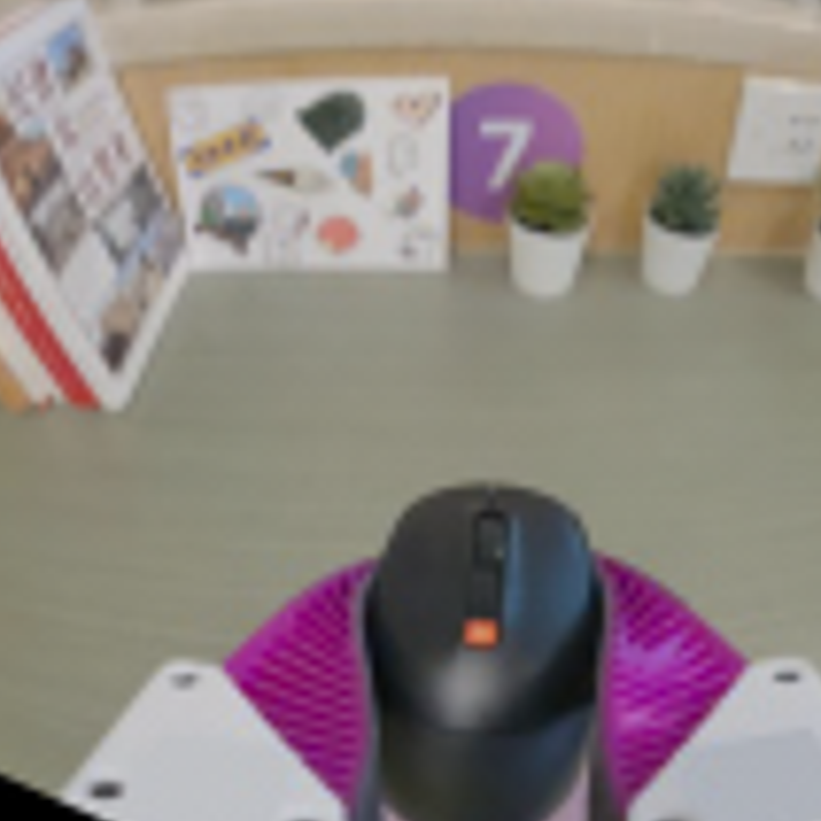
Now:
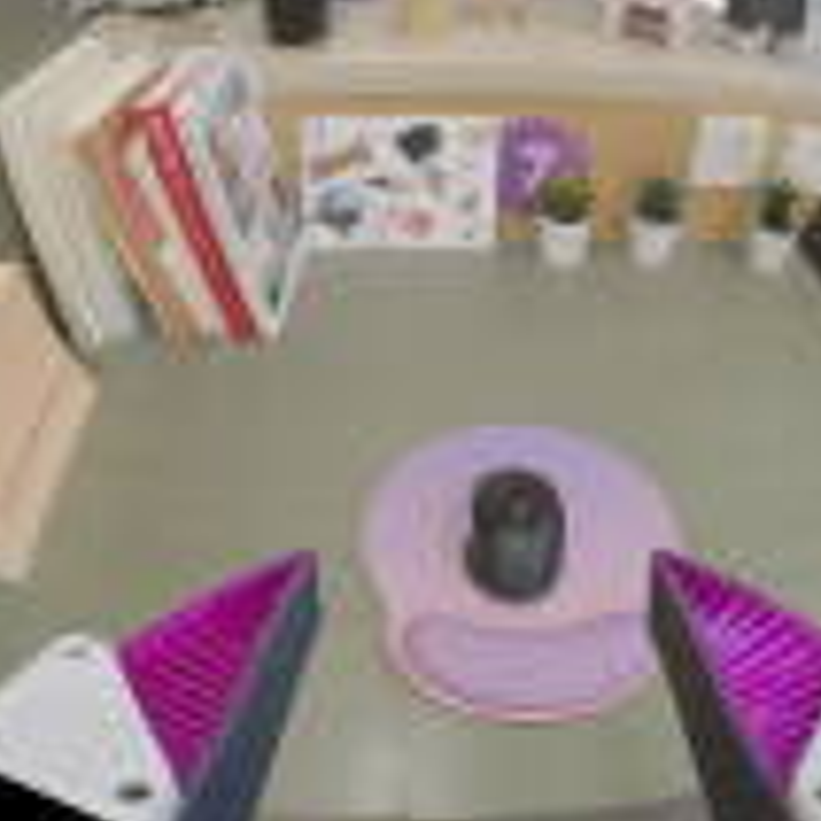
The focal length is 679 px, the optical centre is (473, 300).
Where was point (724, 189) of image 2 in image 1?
[775, 186]
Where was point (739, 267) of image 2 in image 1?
[794, 294]
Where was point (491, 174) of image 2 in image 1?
[440, 162]
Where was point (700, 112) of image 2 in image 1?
[744, 74]
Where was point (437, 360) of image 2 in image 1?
[342, 452]
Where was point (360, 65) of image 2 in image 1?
[248, 13]
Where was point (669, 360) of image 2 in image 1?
[699, 450]
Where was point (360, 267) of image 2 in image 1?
[261, 296]
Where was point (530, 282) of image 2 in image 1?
[498, 317]
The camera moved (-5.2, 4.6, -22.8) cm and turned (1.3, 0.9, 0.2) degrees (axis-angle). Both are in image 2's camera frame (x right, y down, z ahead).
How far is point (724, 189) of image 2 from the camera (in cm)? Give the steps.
Match in image 1: (775, 186)
Lens distortion: too large to triangulate
Estimated depth ≈ 76.2 cm
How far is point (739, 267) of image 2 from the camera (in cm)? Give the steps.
Match in image 1: (794, 294)
Lens distortion: too large to triangulate
Estimated depth ≈ 76.7 cm
